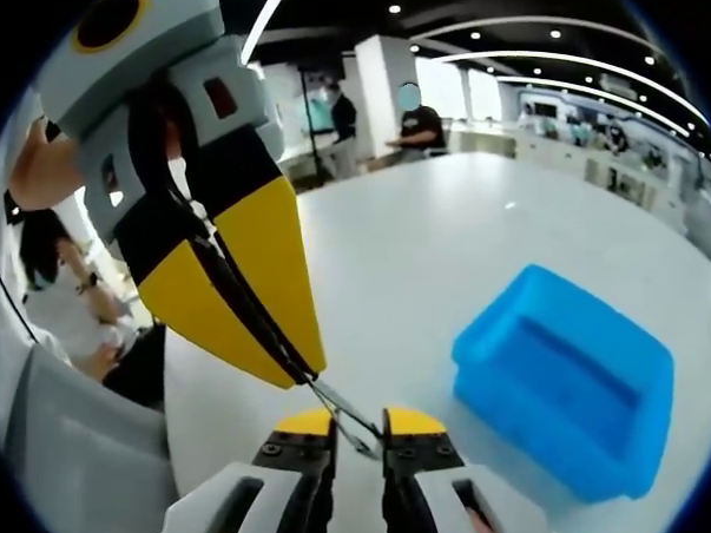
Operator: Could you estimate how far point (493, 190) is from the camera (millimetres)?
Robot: 492mm.
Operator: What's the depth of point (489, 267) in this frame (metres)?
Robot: 0.27m.
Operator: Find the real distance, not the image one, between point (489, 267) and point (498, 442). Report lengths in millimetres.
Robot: 203mm.
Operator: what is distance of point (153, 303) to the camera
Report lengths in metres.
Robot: 0.05m.
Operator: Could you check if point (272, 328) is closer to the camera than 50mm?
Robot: No.
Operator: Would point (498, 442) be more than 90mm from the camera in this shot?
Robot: Yes.
